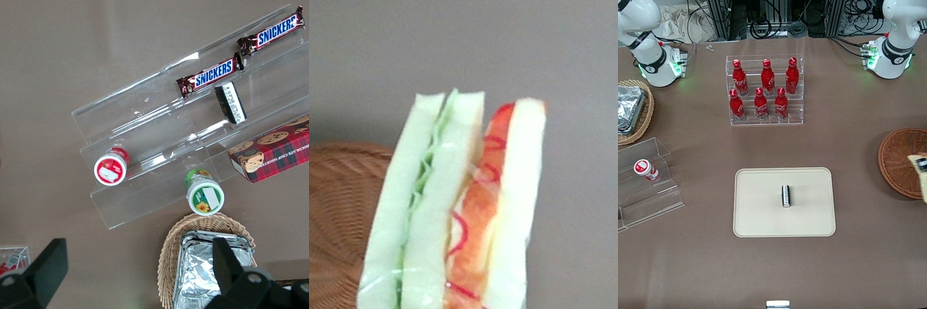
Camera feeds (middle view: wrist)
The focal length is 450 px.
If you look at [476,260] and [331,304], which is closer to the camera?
[476,260]

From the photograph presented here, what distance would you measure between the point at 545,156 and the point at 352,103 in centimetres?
21.1

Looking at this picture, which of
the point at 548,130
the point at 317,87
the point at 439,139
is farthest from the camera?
the point at 317,87

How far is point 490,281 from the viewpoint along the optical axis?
0.368ft

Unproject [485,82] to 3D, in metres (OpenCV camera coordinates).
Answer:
(0.024, -0.074, 0.465)

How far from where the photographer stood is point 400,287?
0.367 feet

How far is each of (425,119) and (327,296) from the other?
1.388ft

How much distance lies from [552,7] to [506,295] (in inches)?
15.41

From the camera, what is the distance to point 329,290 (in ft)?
1.645

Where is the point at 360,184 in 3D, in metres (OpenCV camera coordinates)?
(-0.109, 0.033, 0.478)

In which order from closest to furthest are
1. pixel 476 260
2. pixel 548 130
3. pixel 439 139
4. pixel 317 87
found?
pixel 476 260 → pixel 439 139 → pixel 548 130 → pixel 317 87

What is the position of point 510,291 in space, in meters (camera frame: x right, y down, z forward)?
(0.012, 0.035, 0.112)

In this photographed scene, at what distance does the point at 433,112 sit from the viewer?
0.145 meters

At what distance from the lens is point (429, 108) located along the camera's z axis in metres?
0.146

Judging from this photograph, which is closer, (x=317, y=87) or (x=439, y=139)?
(x=439, y=139)

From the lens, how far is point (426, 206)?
0.123 m

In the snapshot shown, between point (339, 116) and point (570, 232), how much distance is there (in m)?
0.278

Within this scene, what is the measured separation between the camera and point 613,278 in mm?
464

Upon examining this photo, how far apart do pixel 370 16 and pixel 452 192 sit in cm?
39.4

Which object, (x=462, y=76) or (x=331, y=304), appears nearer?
(x=462, y=76)

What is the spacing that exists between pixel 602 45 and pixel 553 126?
0.306ft

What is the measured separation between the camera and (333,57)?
1.592ft

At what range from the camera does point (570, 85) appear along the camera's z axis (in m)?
0.453
